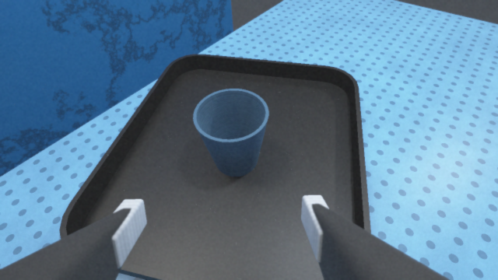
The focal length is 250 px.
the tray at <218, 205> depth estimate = 0.264 metres
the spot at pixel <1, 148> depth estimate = 0.553 metres
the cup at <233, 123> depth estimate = 0.293 metres
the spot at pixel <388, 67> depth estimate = 0.410 metres
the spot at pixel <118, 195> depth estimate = 0.275 metres
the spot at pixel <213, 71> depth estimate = 0.414 metres
